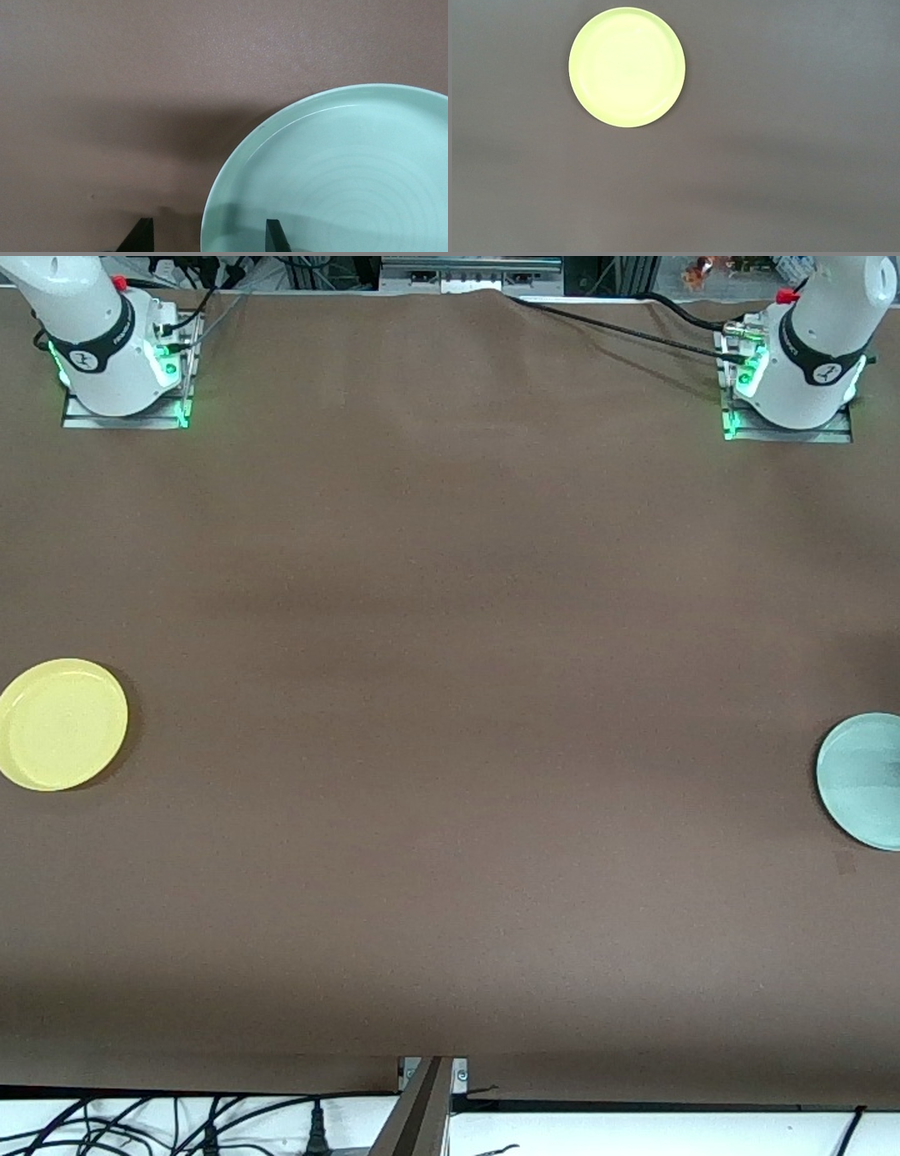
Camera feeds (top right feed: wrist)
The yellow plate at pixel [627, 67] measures 0.186 m across.
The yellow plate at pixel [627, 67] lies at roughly 0.536 m from the camera.
